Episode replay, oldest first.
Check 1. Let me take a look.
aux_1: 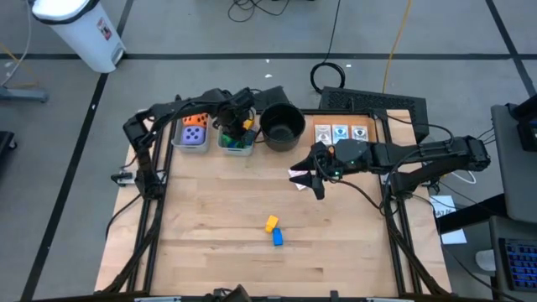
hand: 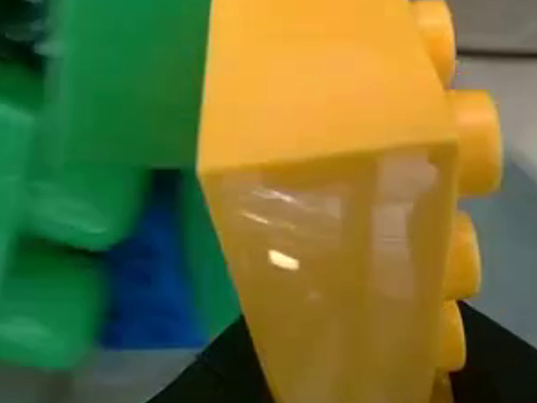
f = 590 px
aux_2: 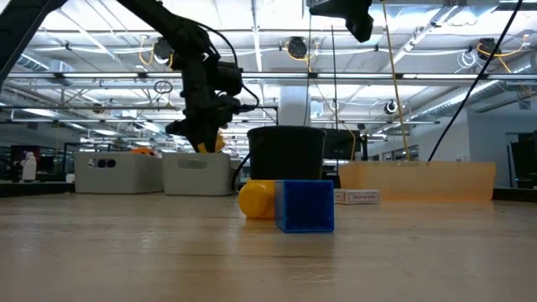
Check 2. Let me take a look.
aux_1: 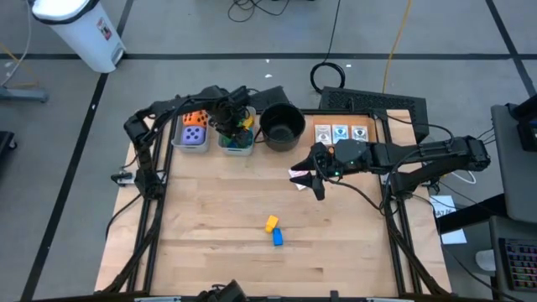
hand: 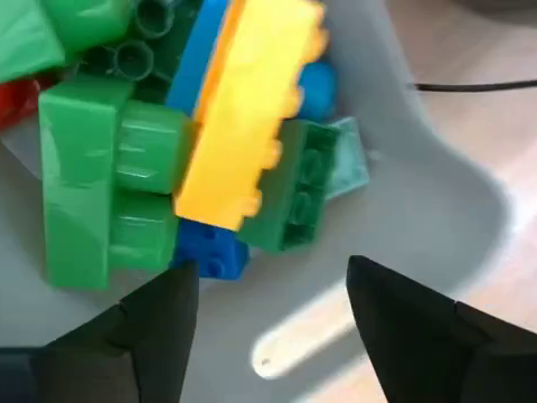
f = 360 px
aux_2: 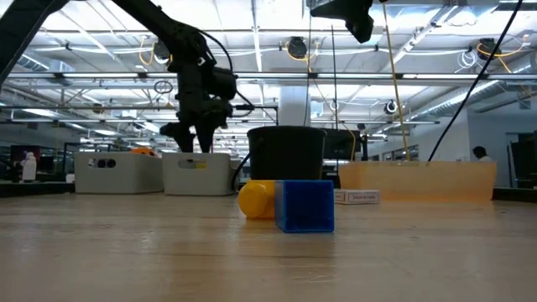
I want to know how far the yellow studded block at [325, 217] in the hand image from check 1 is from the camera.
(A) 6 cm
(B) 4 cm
(A) 6 cm
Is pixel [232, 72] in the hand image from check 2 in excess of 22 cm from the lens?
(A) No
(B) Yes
(A) No
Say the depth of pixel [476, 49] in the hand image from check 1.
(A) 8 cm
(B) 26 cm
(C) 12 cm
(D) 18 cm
(D) 18 cm
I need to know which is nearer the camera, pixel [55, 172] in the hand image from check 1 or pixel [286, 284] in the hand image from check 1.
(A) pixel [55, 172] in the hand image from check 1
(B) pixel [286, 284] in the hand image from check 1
(B) pixel [286, 284] in the hand image from check 1
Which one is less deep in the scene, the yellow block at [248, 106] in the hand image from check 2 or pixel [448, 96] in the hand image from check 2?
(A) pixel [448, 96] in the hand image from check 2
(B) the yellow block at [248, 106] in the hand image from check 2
(B) the yellow block at [248, 106] in the hand image from check 2
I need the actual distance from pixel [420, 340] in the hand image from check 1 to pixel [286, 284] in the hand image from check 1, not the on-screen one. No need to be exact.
2 cm
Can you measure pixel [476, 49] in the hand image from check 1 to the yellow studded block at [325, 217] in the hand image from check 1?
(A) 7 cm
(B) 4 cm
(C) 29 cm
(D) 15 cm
(D) 15 cm
